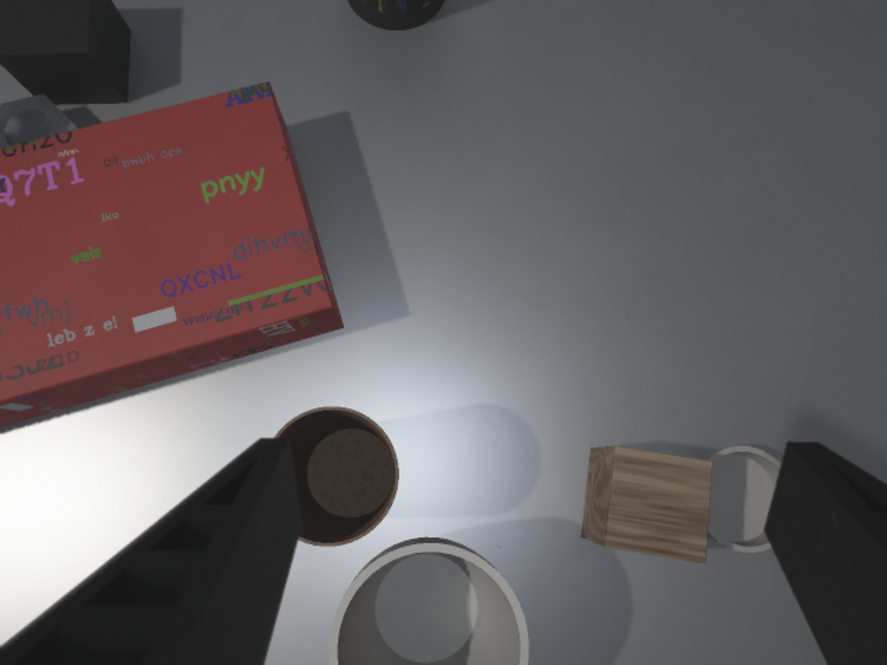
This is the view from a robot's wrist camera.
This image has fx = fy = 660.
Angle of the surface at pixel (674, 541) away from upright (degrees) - 90°
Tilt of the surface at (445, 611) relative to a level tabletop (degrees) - 0°
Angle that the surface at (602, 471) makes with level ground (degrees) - 90°
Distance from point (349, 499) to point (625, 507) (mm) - 134mm
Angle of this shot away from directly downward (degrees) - 12°
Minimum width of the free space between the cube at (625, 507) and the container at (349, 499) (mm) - 97mm
